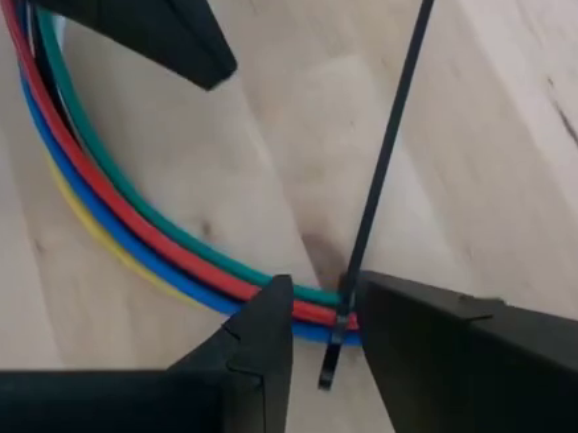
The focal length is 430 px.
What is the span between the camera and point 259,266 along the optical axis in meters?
0.14

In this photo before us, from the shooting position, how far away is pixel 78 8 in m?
0.11

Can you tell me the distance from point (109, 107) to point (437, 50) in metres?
0.12

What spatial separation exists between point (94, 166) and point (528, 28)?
0.16 m

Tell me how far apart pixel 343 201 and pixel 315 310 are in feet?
0.13

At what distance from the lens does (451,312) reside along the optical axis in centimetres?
6.7

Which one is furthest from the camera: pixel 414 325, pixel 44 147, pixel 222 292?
pixel 44 147

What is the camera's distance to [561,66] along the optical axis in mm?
155

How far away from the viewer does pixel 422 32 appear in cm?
16.0

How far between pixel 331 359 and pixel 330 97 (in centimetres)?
9.1

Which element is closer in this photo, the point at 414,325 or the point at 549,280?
the point at 414,325

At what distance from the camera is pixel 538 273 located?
13.8 centimetres

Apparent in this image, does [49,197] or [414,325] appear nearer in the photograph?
[414,325]

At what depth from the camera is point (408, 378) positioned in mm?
80

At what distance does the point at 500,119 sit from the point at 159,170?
122mm

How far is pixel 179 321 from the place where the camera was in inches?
5.47

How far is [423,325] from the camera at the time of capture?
7.4 centimetres

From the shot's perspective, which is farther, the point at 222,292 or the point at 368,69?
the point at 368,69

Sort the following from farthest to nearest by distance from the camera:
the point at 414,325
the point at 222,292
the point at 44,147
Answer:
the point at 44,147 → the point at 222,292 → the point at 414,325

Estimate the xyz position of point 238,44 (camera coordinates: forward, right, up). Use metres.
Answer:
(0.161, -0.019, 0.065)

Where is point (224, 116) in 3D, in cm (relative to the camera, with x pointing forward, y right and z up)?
(15.5, -2.4, 3.6)

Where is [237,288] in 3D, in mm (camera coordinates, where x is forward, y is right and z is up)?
(132, -16, -22)

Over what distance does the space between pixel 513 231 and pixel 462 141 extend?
35 millimetres
